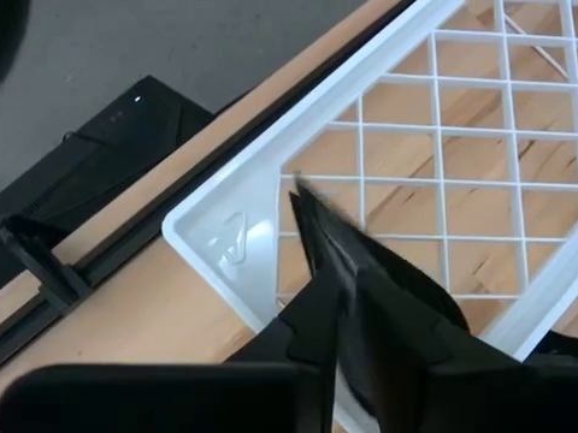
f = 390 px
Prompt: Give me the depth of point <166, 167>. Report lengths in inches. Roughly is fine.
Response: It's roughly 12 inches from the lens.

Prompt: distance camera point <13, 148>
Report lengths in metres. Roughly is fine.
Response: About 1.17 metres.

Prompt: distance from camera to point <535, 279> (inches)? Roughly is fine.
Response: Depth: 6 inches.

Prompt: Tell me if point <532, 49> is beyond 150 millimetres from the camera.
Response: Yes

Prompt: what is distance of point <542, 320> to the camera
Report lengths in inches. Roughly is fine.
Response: It's 6 inches away.

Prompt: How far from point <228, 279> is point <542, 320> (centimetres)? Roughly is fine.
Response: My estimate is 13 centimetres.

